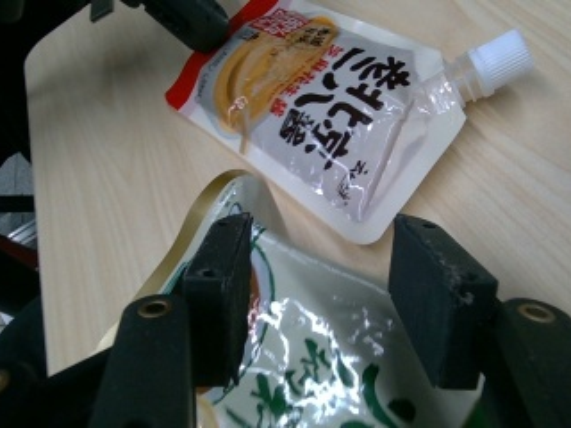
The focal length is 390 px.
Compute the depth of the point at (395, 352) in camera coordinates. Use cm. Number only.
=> 12.0
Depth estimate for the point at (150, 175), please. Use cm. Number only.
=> 21.4
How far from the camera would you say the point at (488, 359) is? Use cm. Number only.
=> 6.7
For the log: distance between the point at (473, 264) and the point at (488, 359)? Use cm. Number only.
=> 1.7
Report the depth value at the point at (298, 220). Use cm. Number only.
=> 16.7
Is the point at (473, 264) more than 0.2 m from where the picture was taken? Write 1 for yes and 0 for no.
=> 0
